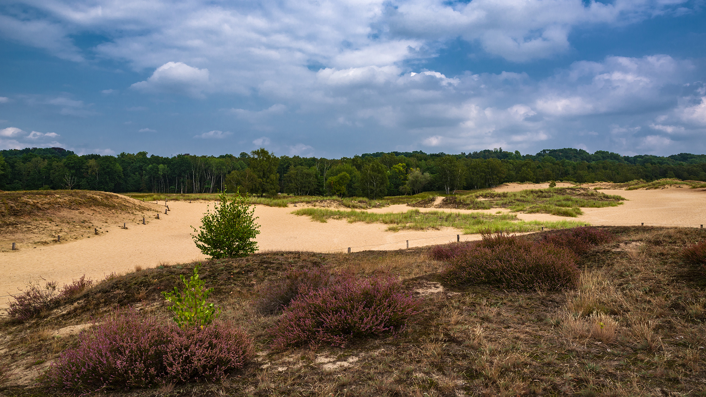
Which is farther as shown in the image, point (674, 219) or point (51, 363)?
point (674, 219)

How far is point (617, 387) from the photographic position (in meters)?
2.89

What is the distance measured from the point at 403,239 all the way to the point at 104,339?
19.5m

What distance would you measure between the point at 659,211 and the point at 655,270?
34.0 meters

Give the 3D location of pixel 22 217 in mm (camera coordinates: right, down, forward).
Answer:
(-24044, 1406, 23703)

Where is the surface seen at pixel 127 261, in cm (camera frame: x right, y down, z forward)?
(-1270, 356, 1828)

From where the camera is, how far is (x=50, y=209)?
85.0 ft

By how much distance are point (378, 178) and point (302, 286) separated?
66498 millimetres

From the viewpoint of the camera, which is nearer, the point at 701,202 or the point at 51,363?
the point at 51,363

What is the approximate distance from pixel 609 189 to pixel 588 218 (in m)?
41.2

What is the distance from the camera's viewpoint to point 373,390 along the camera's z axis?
3141mm

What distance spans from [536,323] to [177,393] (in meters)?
4.57

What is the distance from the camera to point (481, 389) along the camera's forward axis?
303cm

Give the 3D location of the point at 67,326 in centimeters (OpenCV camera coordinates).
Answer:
(-590, 266, 673)

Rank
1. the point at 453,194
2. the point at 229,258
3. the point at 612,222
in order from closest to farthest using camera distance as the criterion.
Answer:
the point at 229,258 < the point at 612,222 < the point at 453,194

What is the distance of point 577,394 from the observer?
9.54 feet

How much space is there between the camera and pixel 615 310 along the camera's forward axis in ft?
15.4

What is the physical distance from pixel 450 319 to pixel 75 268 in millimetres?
19924

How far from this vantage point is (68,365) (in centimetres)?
372

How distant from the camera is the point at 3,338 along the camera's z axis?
21.8 feet

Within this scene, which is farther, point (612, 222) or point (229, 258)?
point (612, 222)

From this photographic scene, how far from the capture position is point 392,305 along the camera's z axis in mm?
4688

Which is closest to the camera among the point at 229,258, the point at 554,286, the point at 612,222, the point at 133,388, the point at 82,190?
the point at 133,388
